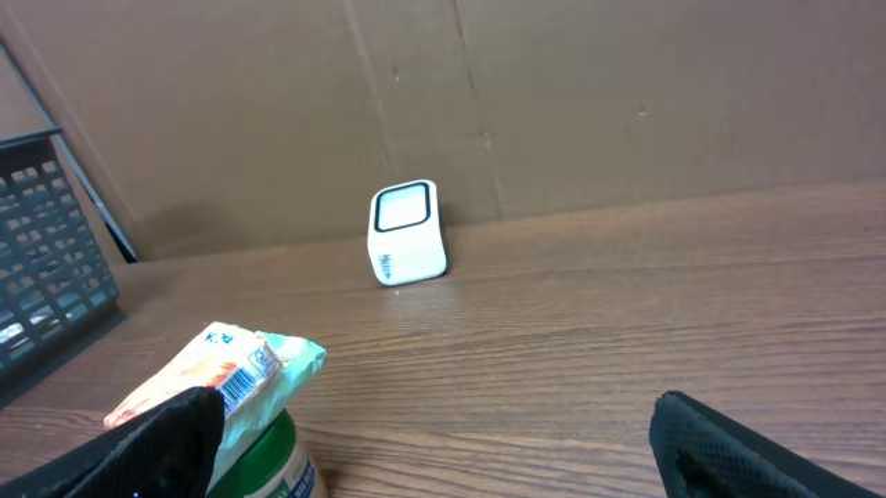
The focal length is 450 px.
How far forward, along the gripper's axis, is the small white boxy scanner @ (407,248) from the tips of the jaws (cm)? Return JSON.
Answer: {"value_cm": 41}
Which way is the small white boxy scanner @ (407,248) from the gripper, left or right? Return JSON.
Answer: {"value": "left"}
